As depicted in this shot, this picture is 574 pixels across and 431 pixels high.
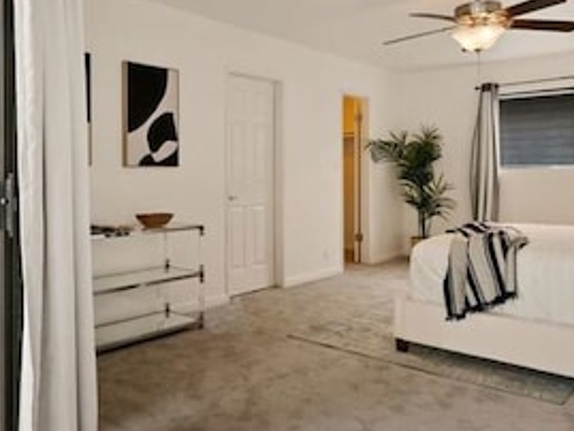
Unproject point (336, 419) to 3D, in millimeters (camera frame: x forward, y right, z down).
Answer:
(2588, 199, 920)

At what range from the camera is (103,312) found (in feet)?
11.4

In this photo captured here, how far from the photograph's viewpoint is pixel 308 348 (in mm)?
3583

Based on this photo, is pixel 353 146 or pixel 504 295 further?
pixel 353 146

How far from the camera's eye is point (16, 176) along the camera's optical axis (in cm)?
186

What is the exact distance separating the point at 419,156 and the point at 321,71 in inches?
69.2

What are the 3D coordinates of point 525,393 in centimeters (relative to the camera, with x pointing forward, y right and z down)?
(301, 119, 89)

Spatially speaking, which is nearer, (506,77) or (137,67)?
(137,67)

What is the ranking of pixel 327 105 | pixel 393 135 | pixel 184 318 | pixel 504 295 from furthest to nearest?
pixel 393 135, pixel 327 105, pixel 184 318, pixel 504 295

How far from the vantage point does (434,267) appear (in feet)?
11.3

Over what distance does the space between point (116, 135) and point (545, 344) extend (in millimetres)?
2954

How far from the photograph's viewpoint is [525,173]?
21.4ft

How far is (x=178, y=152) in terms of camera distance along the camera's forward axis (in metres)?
4.19

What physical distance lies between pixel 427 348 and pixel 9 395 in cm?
257

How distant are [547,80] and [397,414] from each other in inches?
198

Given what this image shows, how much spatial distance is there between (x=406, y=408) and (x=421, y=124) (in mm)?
5013

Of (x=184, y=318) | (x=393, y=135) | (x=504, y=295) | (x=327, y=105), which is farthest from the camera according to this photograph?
(x=393, y=135)

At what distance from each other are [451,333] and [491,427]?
0.84 m

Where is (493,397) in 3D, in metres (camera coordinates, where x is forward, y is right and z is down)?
(2.93, 1.00, 0.90)

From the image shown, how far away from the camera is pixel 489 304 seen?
10.7 feet

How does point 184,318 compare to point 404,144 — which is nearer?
point 184,318

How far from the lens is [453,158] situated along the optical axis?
695 cm

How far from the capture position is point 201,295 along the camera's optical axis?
13.1 feet
